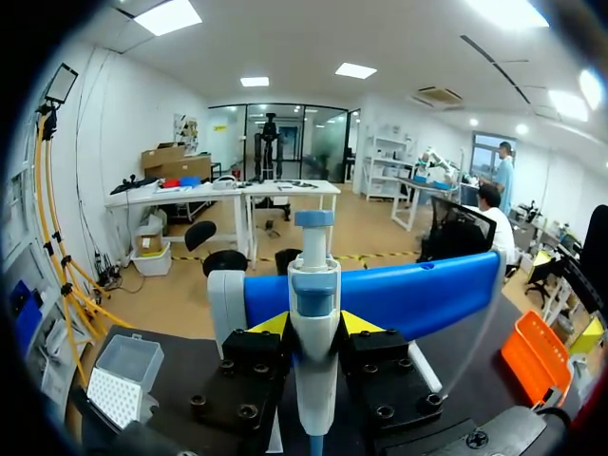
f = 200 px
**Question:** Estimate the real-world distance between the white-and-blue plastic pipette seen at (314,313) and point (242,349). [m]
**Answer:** 0.04 m.

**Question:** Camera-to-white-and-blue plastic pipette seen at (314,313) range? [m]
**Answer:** 0.09 m.

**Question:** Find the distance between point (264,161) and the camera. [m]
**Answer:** 2.75 m.

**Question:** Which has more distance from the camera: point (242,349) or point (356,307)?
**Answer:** Point (356,307).

